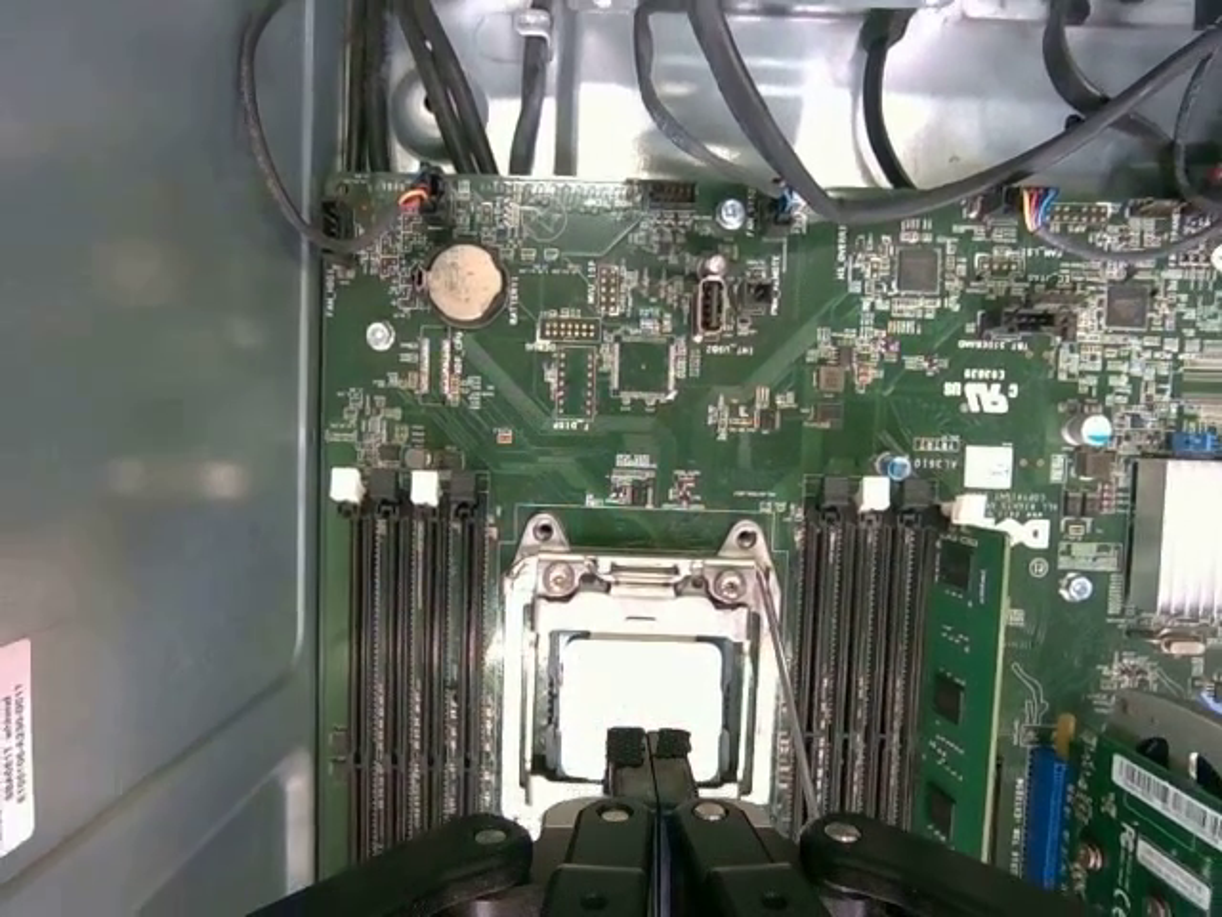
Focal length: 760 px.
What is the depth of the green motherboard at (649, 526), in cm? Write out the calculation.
Actual span ≈ 22.4 cm
Opposite edges: (321, 526), (1129, 526)
Apparent span = 1129 − 321 = 808 px
Distance = focal length × actual span / apparent span = 760 × 22.4 / 808 = 21.1 cm
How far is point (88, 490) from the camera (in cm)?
12.0
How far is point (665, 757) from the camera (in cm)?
14.2
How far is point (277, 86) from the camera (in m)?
0.18
